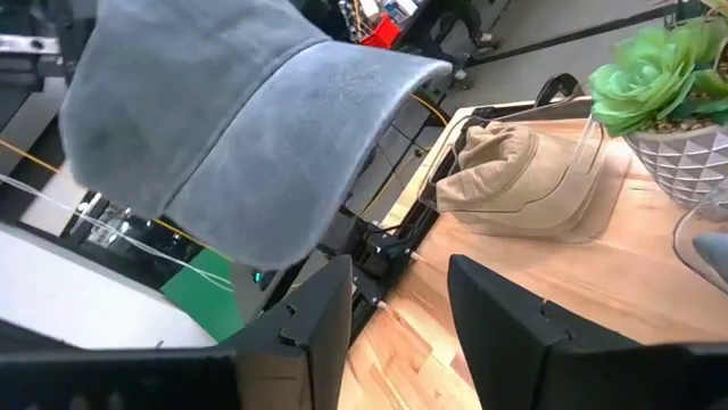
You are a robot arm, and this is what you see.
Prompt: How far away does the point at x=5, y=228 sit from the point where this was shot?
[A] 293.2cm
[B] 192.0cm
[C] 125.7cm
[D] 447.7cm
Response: A

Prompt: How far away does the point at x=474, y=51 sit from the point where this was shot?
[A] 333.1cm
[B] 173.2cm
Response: A

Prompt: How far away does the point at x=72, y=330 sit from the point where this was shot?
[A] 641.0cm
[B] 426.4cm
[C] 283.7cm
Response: C

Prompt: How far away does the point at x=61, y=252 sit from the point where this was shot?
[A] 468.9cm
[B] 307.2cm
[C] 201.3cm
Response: B

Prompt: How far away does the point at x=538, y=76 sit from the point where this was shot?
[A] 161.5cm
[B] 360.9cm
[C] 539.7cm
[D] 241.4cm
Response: D

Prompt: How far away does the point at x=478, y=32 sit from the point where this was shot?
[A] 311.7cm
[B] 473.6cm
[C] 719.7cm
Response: A

